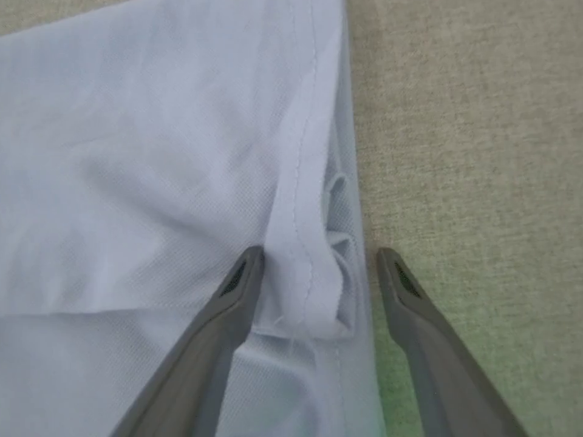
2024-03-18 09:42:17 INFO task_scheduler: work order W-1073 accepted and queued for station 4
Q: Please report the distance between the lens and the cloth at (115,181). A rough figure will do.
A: 118 millimeters.
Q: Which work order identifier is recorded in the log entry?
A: W-1073
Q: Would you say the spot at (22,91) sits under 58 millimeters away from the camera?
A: No.
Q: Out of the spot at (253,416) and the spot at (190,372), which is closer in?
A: The spot at (190,372).
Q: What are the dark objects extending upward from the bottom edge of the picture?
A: They appear to be the two fingers of a gripper.
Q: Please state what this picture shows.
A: The picture shows a close view of a folded, pale blue fabric item lying on a beige, textured surface, with two dark gripper fingers positioned near its edge.
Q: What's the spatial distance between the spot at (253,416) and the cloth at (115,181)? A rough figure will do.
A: 99 millimeters.
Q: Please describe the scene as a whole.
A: A pale bluish fabric item with visible stitching and folded layers occupies the left and central parts of the view. A plain, woven-looking beige surface is visible to the right, taking on a greenish tint lower down. Two dark, slightly blurred gripper fingers reach in from the bottom, one over the fabric and the other just beyond its edge.
